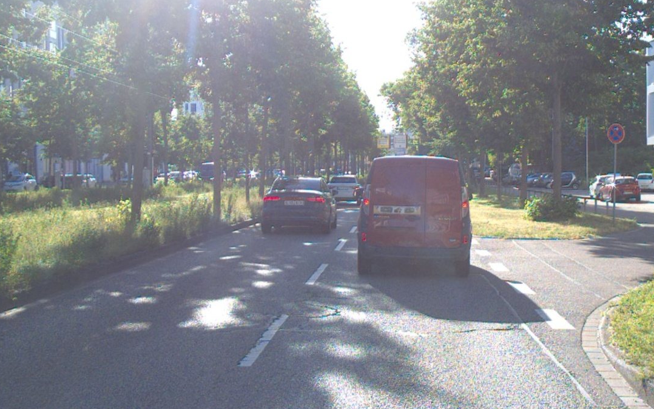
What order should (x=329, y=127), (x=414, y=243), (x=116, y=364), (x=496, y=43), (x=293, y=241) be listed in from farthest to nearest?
(x=329, y=127)
(x=496, y=43)
(x=293, y=241)
(x=414, y=243)
(x=116, y=364)

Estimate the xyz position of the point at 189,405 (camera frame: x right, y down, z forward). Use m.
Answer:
(-0.90, 1.26, 6.59)

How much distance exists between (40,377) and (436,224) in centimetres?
756

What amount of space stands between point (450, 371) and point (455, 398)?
1.12 meters

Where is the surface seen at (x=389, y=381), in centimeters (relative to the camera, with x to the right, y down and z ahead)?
(47, 126, 733)

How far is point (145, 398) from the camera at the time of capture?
6.85 meters

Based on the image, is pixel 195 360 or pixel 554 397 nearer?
pixel 554 397

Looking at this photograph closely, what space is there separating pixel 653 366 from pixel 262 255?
1147 cm

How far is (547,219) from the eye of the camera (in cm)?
2927

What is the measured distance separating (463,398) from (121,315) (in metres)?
5.00

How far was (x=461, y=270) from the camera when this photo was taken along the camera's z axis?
1453cm

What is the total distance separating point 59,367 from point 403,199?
278 inches

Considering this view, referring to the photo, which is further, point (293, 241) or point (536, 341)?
point (293, 241)

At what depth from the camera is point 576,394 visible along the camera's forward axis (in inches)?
272

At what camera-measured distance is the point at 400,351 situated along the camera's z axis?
8.62 m

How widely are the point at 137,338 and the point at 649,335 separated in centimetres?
464

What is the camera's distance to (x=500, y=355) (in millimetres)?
8462

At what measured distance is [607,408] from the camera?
6543mm

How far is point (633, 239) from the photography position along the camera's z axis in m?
22.6

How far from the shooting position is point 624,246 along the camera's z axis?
68.5 ft

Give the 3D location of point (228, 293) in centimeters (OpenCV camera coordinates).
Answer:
(-123, 106, 1251)

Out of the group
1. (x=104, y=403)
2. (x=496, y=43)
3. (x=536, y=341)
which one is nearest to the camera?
(x=104, y=403)

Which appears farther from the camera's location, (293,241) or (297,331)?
(293,241)
